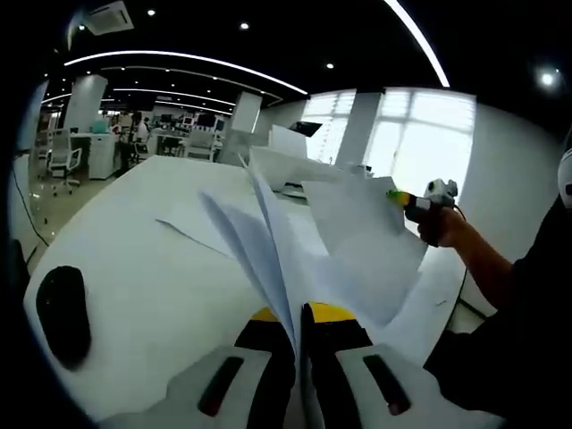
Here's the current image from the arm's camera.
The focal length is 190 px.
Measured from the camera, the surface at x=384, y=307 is 8 inches away.
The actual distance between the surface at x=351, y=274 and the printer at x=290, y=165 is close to 18 inches.
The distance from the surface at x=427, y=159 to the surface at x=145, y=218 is 114 inches.
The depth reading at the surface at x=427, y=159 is 83 inches.
